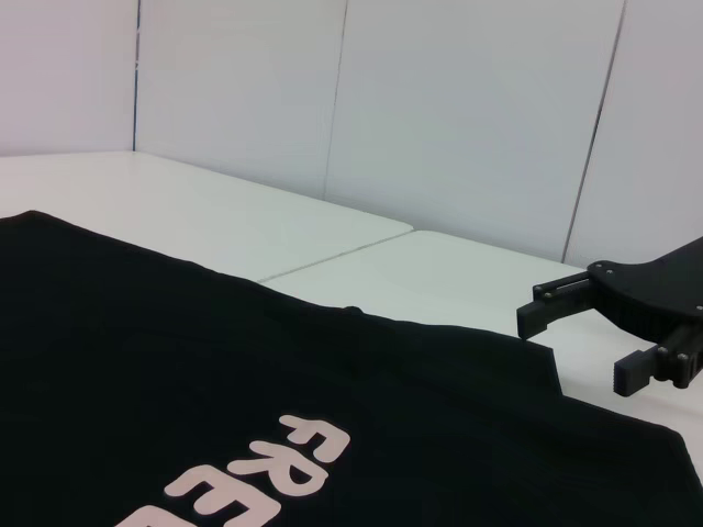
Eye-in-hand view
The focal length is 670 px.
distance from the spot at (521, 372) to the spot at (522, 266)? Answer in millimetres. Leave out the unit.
349

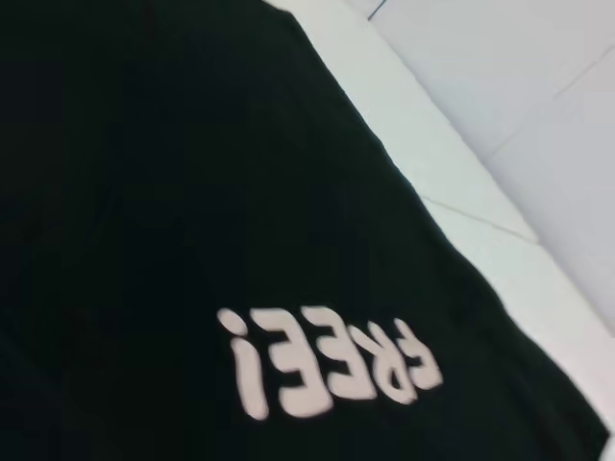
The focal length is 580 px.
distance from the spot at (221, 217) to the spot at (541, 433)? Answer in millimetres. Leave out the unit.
267

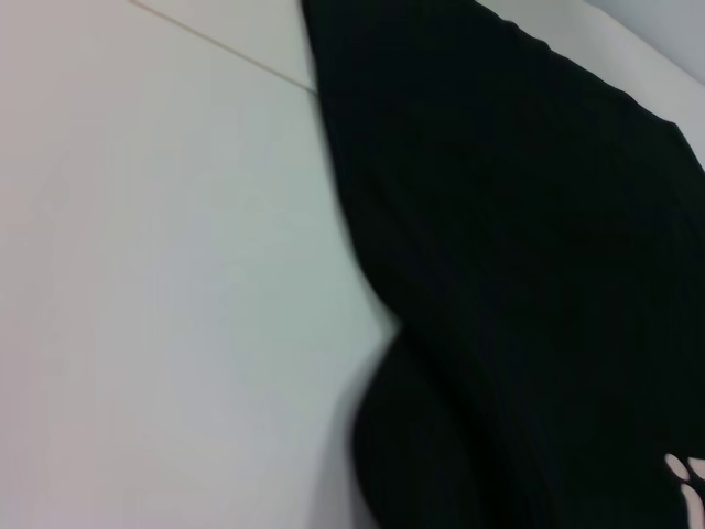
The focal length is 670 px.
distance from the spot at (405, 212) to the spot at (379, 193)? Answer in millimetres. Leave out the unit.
16

